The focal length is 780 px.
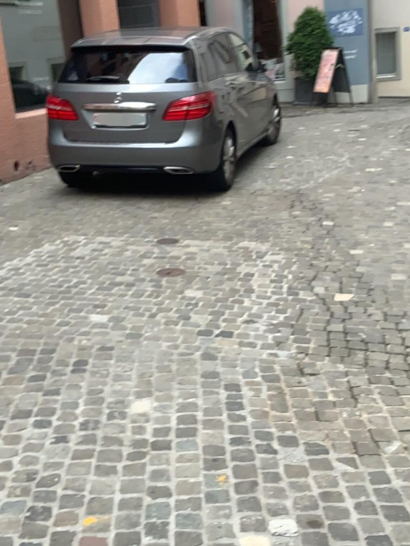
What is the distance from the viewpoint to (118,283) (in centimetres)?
502

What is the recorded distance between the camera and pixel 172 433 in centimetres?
321

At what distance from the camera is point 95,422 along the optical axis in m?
3.30

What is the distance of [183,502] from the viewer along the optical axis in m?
2.74

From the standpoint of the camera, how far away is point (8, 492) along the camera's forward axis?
9.27ft

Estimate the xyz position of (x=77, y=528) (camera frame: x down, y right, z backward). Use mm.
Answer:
(841, -418, -2615)

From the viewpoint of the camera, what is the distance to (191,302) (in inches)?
185

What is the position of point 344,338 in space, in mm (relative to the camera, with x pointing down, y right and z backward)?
(352, 742, -4155)

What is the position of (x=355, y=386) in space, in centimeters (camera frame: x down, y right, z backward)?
(53, 70, -363)

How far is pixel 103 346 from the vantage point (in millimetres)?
4094

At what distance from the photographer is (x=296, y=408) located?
135 inches

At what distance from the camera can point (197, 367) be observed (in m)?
3.83
